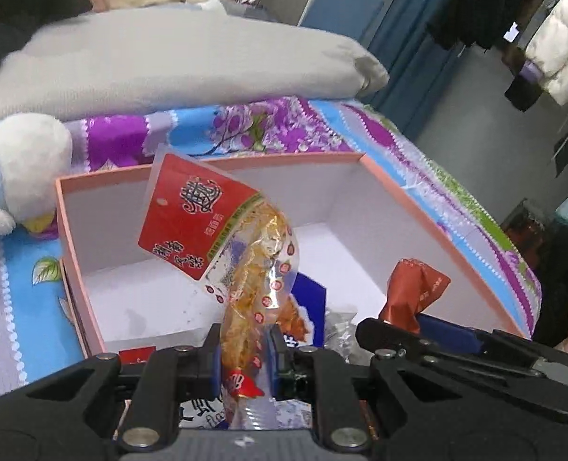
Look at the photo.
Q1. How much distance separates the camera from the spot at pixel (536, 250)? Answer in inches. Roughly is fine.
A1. 56 in

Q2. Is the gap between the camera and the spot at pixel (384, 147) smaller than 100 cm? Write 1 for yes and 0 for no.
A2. 1

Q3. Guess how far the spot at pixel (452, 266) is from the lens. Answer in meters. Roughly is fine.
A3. 0.35 m

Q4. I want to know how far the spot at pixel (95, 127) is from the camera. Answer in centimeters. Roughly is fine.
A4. 36 cm

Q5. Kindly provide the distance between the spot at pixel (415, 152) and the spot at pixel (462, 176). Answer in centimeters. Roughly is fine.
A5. 159 cm

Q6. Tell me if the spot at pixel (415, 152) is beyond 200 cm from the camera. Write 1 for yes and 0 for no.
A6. 0

